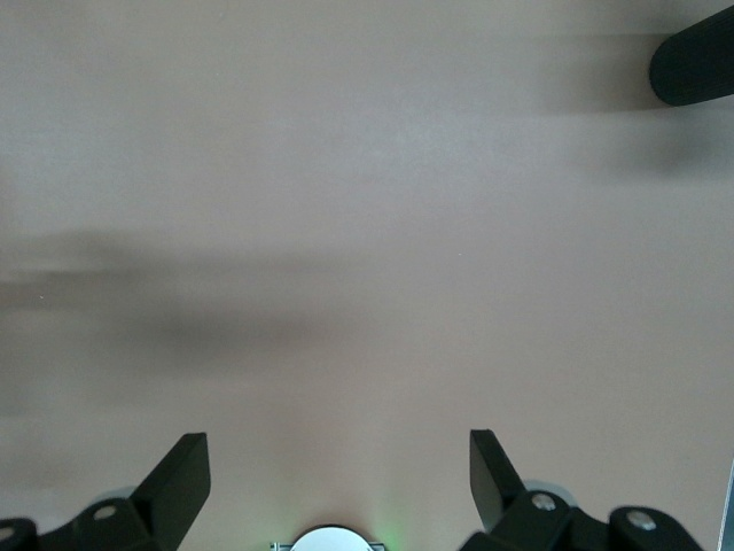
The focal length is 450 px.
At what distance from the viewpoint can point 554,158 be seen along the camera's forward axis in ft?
2.08

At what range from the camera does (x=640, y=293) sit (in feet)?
2.23

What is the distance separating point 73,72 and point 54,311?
13.41 inches

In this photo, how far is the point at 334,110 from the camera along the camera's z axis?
611 millimetres

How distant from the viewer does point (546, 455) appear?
0.73 meters

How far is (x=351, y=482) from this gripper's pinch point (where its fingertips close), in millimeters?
632

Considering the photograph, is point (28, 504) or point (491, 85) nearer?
point (491, 85)

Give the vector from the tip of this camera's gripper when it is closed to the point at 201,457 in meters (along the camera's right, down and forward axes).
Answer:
(-0.045, -0.001, -0.019)

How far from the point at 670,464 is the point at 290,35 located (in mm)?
898

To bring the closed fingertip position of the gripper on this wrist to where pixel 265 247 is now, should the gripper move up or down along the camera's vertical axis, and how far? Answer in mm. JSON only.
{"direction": "up", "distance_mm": 103}

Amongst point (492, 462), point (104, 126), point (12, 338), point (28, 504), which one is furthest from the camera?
point (28, 504)

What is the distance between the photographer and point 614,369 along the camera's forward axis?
2.304ft

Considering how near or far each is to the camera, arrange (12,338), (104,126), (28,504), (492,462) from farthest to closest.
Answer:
(28,504), (12,338), (104,126), (492,462)

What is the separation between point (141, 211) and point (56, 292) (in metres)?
0.18

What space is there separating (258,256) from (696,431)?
0.77 meters

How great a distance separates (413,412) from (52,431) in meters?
0.57

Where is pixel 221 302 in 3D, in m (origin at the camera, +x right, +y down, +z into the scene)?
(-0.221, 0.038, 0.661)

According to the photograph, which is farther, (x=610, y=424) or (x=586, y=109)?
(x=610, y=424)

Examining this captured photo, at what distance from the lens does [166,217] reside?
2.079 ft

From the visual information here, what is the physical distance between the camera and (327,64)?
1.963ft

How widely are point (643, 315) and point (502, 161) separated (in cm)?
33.1

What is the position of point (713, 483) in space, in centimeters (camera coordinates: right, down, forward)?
(58.7, 35.2, 75.1)

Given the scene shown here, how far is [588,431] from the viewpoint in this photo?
72.4 centimetres

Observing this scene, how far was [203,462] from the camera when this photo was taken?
0.478ft

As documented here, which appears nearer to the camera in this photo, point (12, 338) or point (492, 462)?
point (492, 462)

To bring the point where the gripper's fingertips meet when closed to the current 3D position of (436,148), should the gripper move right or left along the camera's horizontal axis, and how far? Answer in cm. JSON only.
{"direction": "right", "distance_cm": 10.4}

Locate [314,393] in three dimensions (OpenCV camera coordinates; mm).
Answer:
(-86, 181, 695)
